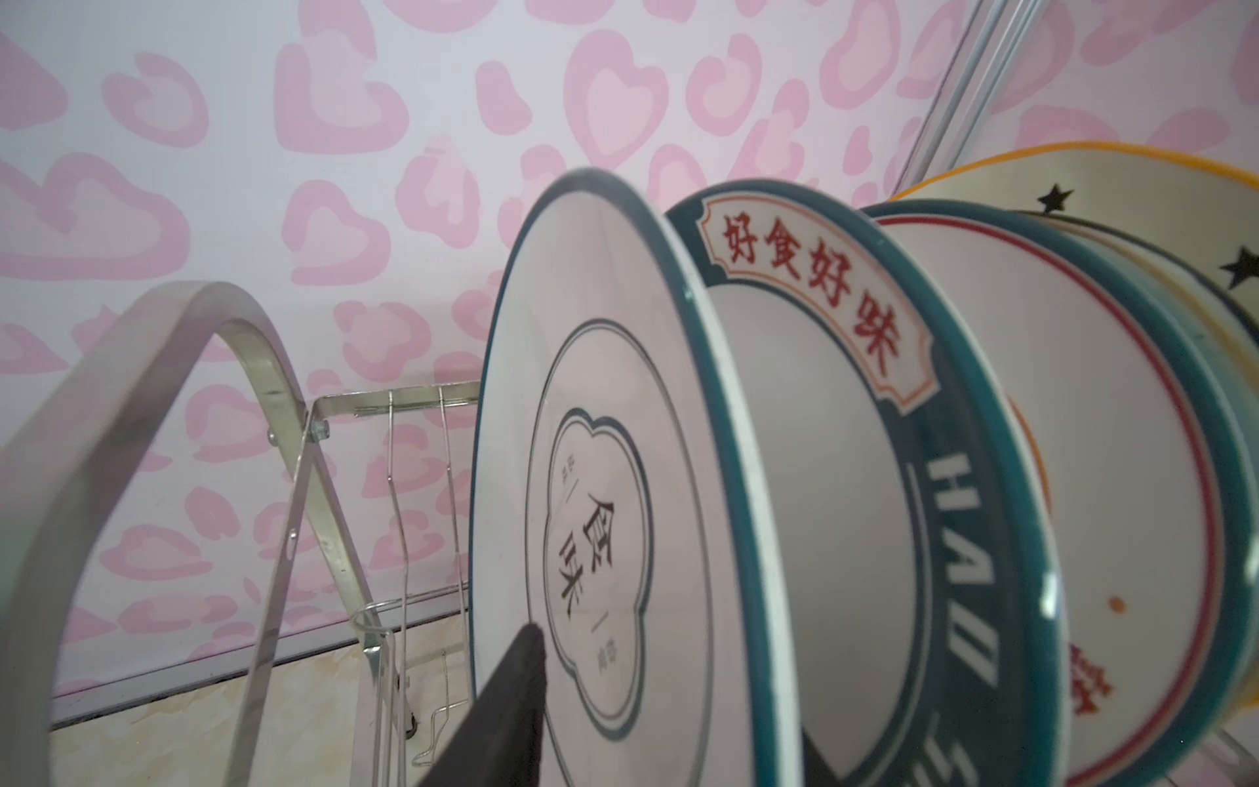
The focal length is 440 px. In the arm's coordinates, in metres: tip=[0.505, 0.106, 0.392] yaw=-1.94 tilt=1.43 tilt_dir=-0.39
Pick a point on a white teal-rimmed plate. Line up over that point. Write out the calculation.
White teal-rimmed plate: pixel (623, 536)
Going straight down, the gripper lands at: (620, 648)
Error right in the image: about 0.001 m
Error up in the image: about 0.030 m
Image right, in the arm's axes = (cos(yaw), sin(yaw)) = (cos(-1.94), sin(-1.94)) = (-0.361, -0.933)
Image up, in the arm's axes = (-sin(yaw), cos(yaw)) = (0.933, -0.361)
Move = error right * image right + error up * image up = 0.001 * (-0.361, -0.933) + 0.030 * (0.933, -0.361) = (0.028, -0.012) m
New position = tip + move = (0.505, 0.106) + (0.028, -0.012) = (0.533, 0.094) m
Distance to move = sqrt(0.028^2 + (-0.012)^2) = 0.030 m
Lined up to begin with (within 0.02 m)? 0.030 >= 0.02, so no
